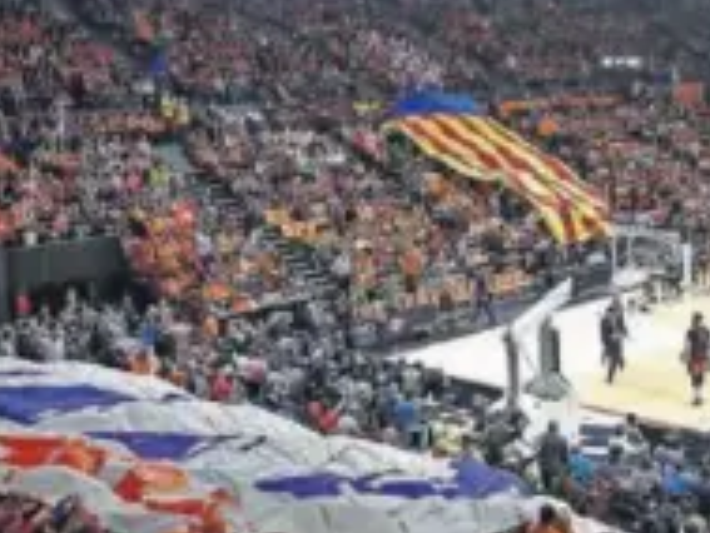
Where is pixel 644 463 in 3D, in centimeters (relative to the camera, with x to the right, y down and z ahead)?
(313, 214, 1573)

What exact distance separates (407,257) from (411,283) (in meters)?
0.85

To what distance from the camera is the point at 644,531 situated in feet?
43.2

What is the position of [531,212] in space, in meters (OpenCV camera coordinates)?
(3.89, -1.20, 32.23)

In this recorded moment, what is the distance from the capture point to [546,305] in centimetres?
2065

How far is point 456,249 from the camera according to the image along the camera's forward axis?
29766mm

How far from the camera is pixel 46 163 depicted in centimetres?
2683

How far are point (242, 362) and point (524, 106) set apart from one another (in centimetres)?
2369

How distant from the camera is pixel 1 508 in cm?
1110

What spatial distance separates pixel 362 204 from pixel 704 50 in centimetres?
2698

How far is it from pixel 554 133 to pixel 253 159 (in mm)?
11709

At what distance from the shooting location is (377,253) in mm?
28374

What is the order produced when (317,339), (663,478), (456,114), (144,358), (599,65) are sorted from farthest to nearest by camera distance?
(599,65), (456,114), (317,339), (144,358), (663,478)

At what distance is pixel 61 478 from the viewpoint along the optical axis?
1072 cm

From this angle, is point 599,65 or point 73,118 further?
point 599,65

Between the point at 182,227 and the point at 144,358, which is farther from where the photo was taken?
the point at 182,227

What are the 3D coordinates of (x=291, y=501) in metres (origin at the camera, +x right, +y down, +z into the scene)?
(-0.42, 1.62, 10.33)

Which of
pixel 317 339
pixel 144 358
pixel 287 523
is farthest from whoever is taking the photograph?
pixel 317 339

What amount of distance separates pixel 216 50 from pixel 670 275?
12.7 metres

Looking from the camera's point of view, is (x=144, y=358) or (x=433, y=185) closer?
(x=144, y=358)

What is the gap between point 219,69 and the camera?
3552 cm

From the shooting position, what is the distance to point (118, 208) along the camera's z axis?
2583cm

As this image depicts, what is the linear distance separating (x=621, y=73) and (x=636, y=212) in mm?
13433
